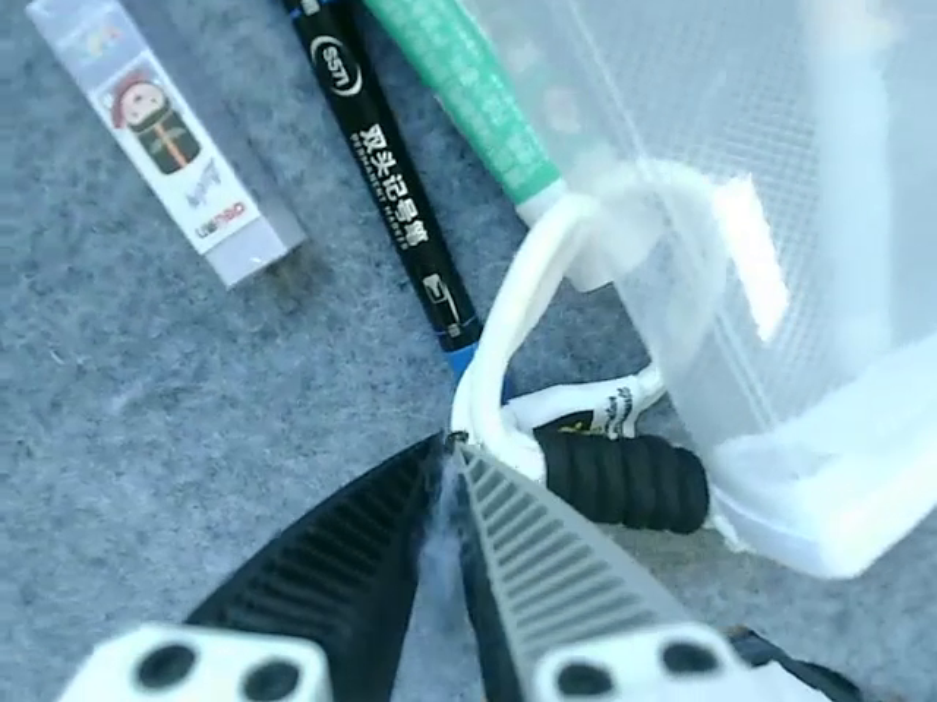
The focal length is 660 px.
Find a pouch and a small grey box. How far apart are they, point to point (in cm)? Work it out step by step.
Pouch: at (791, 280), depth ≈ 13.9 cm
Small grey box: at (163, 132), depth ≈ 12.6 cm
Offset in the image plane ≈ 12.8 cm
Depth offset = 13.9 − 12.6 = 1.3 cm
Straight-line distance = √(offset in the image plane² + depth offset²) = √(12.8² + 1.3²) = 12.9 cm
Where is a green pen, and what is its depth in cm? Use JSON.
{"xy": [469, 88], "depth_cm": 11.9}
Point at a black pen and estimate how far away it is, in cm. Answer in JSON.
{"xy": [384, 163], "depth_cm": 13.1}
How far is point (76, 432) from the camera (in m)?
0.164
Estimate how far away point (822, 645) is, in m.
0.172
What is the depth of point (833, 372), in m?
0.145
